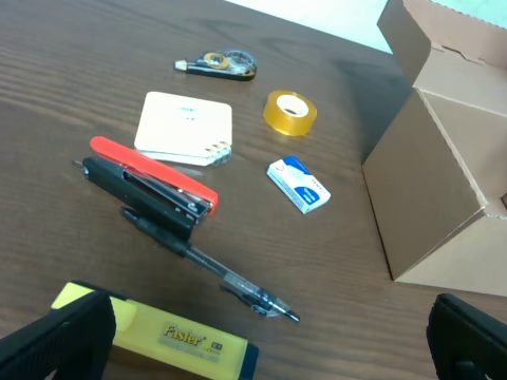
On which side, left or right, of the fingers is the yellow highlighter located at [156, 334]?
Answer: Left!
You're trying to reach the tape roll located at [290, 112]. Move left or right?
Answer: The tape roll located at [290, 112]? right.
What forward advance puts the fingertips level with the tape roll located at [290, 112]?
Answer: 29.0 centimetres in the pointing direction.
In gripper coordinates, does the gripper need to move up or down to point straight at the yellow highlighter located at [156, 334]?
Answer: Move down.
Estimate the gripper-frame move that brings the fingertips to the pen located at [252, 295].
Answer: Shift 1.0 centimetres left, 9.0 centimetres down and 10.3 centimetres forward.
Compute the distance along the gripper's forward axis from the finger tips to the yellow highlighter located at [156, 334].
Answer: It's 6.4 centimetres.
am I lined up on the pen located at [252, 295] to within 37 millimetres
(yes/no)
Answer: No.
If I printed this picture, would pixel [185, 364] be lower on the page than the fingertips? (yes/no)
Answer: Yes.
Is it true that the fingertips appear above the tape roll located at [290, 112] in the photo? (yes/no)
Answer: No.
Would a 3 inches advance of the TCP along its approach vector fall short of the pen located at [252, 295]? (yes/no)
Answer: Yes.
